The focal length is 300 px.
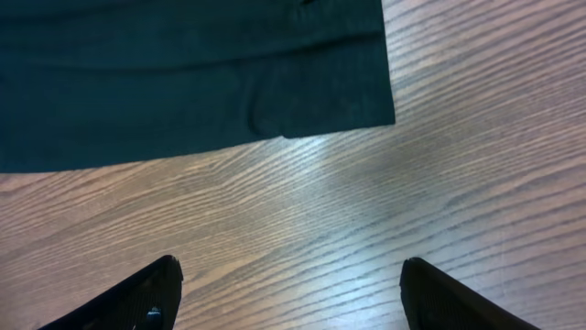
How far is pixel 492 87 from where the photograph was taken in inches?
7.72

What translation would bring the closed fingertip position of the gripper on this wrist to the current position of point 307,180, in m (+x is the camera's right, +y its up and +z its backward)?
(0.014, 0.022, -0.146)

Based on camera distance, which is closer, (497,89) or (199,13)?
(497,89)

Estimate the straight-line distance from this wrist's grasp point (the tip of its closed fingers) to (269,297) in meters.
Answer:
0.201

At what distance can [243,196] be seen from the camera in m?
0.258

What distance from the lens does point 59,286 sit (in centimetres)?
34.1

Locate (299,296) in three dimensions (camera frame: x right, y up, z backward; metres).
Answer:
(0.009, -0.119, -0.266)

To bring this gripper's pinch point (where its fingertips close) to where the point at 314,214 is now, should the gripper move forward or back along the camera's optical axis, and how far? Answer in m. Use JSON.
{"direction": "forward", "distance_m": 0.151}

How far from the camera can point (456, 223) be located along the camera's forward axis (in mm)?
220

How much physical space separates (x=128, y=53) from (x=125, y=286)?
0.803 ft

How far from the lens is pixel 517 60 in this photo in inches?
7.46

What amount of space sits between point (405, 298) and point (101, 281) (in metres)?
0.346

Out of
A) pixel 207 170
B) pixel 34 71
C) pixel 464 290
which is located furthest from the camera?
pixel 34 71

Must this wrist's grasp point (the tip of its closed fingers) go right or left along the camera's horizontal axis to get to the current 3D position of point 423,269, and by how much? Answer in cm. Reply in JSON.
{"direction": "right", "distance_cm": 3.7}

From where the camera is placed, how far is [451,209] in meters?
0.219

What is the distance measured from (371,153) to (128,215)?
9.46 inches

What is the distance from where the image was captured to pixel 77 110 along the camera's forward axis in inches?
11.03

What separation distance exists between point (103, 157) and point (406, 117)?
0.899 feet

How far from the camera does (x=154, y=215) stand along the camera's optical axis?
0.939 ft

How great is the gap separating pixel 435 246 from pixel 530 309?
8.2 centimetres

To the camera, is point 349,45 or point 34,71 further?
point 34,71

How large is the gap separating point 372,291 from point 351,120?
0.473 ft

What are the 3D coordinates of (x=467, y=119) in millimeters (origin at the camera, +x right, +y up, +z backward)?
(122, 30, -204)

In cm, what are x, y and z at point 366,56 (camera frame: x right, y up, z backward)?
(5.4, 7.6, -21.0)

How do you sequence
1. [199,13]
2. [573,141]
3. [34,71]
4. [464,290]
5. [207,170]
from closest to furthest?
[464,290] < [573,141] < [199,13] < [207,170] < [34,71]

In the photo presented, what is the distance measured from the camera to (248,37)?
8.94 inches
